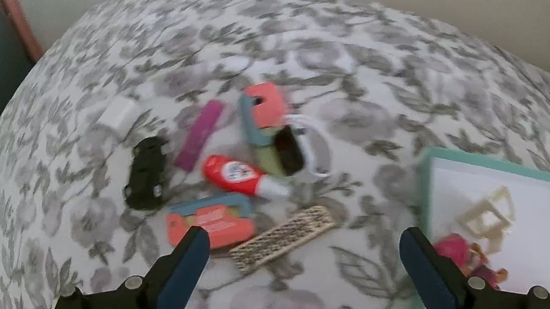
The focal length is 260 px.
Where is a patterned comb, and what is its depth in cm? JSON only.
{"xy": [283, 240], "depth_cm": 18.1}
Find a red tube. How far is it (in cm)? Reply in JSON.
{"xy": [237, 176], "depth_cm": 20.1}
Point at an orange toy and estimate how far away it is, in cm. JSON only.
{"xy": [214, 224], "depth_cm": 18.0}
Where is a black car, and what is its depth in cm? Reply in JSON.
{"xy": [147, 180], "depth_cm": 19.0}
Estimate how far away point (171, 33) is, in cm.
33.6
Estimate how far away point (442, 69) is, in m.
0.297
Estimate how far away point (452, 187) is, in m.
0.214
